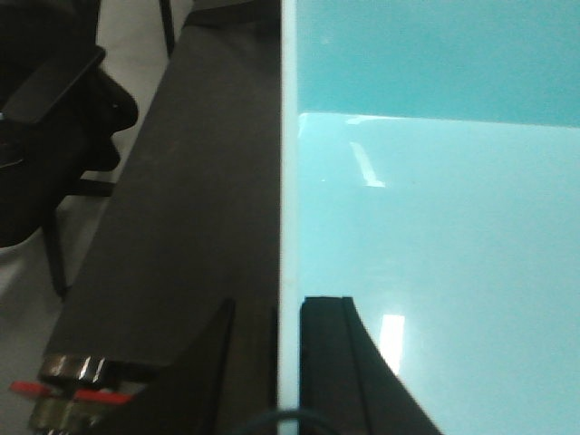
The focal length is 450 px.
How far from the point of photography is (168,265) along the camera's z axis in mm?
532

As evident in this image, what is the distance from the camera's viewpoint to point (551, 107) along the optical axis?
0.239 meters

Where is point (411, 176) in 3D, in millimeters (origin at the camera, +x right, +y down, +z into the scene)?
(68, -10, 231)

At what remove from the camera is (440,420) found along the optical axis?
0.189 meters

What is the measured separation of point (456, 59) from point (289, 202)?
0.513 feet

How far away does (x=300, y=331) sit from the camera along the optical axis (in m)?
0.095

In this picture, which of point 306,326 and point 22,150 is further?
point 22,150

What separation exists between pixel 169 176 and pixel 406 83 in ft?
1.505

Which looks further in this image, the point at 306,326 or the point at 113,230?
the point at 113,230

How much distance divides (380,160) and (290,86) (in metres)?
0.116

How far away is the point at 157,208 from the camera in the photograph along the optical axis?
594 mm

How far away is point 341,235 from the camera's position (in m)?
0.228

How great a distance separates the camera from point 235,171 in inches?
25.54

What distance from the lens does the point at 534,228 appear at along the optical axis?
0.217 m

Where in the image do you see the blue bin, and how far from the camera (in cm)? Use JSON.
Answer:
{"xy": [435, 227], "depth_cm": 21.8}

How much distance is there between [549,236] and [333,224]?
103 mm

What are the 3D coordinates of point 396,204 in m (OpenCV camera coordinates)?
(0.059, 0.004, 0.227)

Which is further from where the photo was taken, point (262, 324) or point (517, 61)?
point (517, 61)
